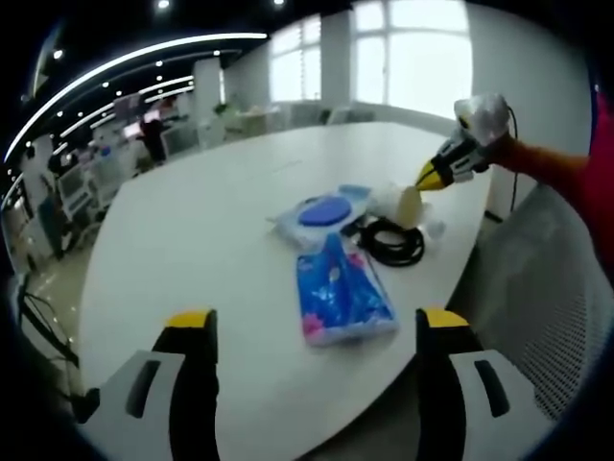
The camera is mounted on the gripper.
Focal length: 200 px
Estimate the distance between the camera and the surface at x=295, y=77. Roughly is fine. 315 cm
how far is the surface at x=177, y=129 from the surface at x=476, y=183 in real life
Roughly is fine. 237 cm
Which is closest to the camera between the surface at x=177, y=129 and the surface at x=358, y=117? the surface at x=177, y=129
